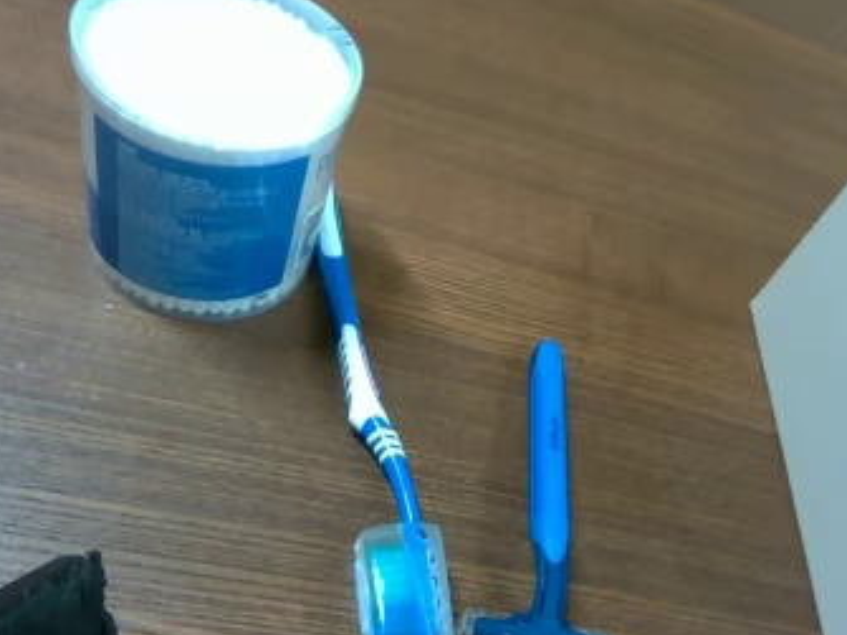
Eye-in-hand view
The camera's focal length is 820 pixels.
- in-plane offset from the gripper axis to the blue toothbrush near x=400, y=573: 2.9 centimetres to the left; 9.3 centimetres down
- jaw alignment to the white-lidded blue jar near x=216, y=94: 8.0 centimetres to the left; 2.6 centimetres up
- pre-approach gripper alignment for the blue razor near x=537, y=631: 0.9 centimetres to the right; 11.0 centimetres down
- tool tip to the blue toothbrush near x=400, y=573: 14.0 centimetres
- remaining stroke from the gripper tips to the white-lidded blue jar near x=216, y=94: 15.6 centimetres
